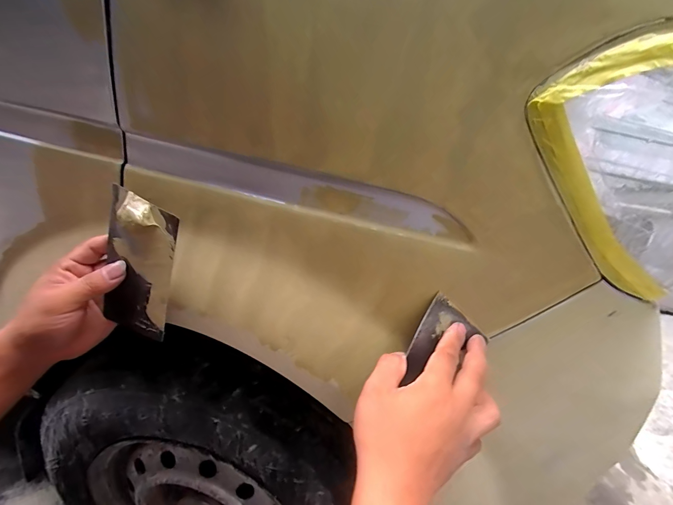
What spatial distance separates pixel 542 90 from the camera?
236mm

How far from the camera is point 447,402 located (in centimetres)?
23.8

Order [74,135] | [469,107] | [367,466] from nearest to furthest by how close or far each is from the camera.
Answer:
[367,466] → [469,107] → [74,135]

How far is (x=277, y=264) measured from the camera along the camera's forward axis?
1.034 ft

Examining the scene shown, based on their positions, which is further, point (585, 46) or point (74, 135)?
point (74, 135)

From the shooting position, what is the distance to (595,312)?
290 mm

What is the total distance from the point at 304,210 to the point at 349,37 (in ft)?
0.48

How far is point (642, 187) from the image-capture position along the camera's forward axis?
0.24 m

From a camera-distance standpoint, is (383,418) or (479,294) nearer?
(383,418)

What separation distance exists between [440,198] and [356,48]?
14.1 centimetres

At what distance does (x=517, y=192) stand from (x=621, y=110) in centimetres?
8.3

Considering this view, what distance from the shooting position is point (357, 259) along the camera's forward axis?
0.995 ft

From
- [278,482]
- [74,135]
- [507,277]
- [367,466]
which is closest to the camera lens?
[367,466]

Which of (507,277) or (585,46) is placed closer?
(585,46)

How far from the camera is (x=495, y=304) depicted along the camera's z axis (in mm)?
298

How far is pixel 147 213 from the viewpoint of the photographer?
28.0cm

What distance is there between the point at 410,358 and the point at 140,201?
0.914 feet

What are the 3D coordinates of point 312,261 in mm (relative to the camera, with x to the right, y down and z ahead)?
(-23, 9, 310)

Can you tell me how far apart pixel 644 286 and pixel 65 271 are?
53.1cm

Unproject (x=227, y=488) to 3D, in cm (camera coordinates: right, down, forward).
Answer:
(-16.6, 35.6, 47.8)

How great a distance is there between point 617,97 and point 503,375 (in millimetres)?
254

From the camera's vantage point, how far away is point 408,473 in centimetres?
21.1

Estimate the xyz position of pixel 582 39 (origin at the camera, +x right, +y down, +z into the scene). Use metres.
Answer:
(0.175, -0.151, 0.225)
